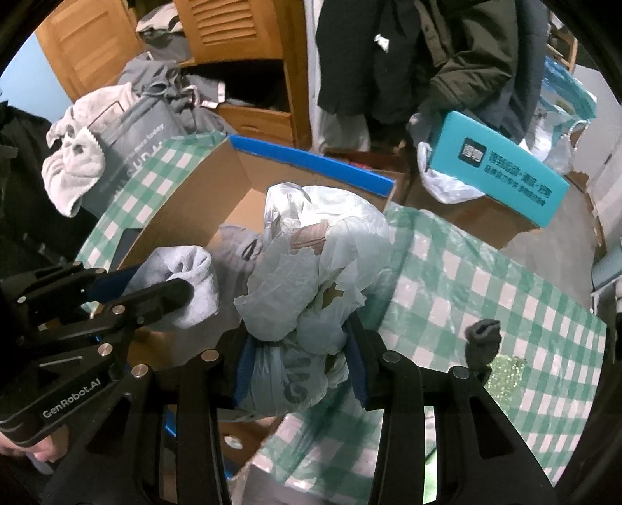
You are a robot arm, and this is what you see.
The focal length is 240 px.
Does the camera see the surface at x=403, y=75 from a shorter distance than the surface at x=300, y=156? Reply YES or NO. NO
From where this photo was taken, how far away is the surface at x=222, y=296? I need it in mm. 257 millimetres
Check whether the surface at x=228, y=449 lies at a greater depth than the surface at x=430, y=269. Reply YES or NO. NO
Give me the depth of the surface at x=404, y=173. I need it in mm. 624 millimetres
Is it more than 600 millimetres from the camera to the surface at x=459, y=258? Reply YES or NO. NO
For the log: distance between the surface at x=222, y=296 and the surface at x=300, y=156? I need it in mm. 180 millimetres
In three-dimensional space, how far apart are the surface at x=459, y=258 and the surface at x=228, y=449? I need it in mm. 357 millimetres
